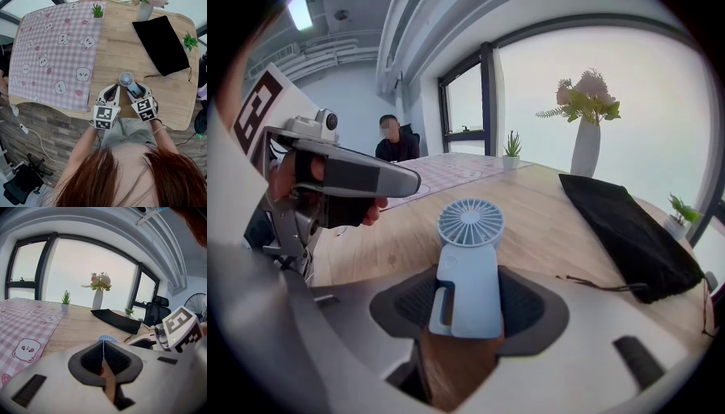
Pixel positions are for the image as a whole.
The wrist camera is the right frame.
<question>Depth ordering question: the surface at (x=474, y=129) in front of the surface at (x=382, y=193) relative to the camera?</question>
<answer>Nope</answer>
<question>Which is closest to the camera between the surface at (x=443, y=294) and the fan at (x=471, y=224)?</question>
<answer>The surface at (x=443, y=294)</answer>
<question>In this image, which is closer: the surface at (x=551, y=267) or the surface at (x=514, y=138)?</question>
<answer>The surface at (x=551, y=267)</answer>
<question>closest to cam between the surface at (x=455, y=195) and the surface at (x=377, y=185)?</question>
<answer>The surface at (x=377, y=185)</answer>
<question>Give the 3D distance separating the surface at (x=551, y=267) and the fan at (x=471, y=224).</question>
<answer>97 mm</answer>
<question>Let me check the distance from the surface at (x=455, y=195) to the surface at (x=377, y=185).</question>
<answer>187 mm</answer>
